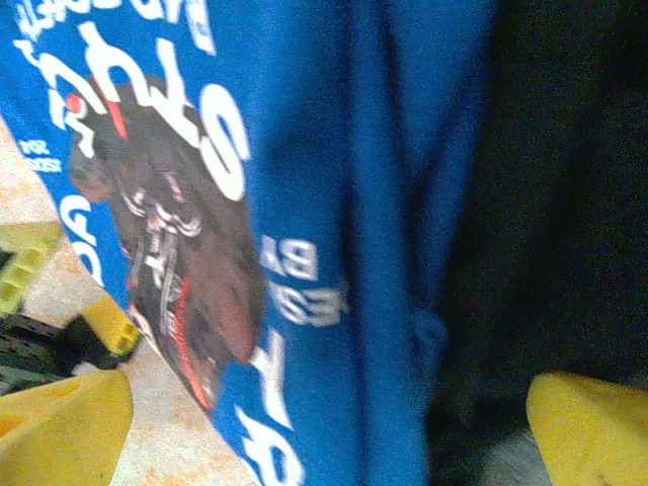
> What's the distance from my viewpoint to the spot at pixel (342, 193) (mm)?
73
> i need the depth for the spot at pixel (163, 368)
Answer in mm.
437
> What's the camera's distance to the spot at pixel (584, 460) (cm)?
7.4
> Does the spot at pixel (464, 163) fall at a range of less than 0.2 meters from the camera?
yes
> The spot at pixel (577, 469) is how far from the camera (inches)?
3.0
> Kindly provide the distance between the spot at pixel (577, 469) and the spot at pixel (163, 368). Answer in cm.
43.9
